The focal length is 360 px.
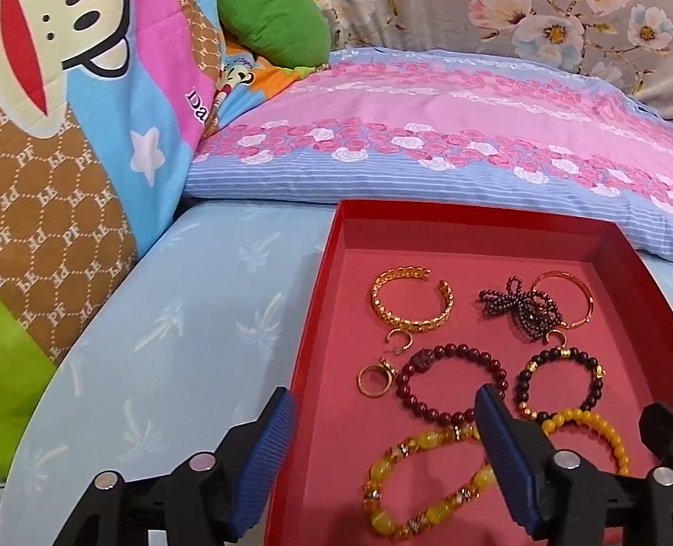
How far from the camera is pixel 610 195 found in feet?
0.968

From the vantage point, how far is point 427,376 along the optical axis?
0.205 meters

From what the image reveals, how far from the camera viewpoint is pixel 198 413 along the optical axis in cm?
19.9

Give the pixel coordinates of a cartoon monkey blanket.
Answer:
(35,95)

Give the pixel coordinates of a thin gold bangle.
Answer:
(589, 301)

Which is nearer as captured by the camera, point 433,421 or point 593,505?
point 593,505

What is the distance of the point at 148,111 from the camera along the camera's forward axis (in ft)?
1.021

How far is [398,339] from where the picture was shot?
0.229 metres

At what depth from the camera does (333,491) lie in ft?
0.519

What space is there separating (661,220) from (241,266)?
42.4 centimetres

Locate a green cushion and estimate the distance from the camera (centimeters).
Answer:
(273, 20), 61.1 centimeters

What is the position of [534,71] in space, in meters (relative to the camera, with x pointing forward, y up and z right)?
(0.755, 0.573, 0.520)

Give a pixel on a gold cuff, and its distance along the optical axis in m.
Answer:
(412, 301), 0.252 m

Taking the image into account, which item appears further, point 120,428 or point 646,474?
point 120,428

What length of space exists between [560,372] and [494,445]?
15.2cm

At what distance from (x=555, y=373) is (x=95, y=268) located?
1.188ft

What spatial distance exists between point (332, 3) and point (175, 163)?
779mm

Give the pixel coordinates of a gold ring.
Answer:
[374, 382]

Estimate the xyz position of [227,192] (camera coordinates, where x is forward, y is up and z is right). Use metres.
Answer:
(0.377, 0.090, -0.121)

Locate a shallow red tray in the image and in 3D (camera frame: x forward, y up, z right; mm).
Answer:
(475, 214), at (259, 47, 107)

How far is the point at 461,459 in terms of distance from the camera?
0.163 meters

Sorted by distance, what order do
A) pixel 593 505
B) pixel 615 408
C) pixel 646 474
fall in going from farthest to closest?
pixel 615 408, pixel 646 474, pixel 593 505

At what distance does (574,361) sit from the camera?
0.197 m
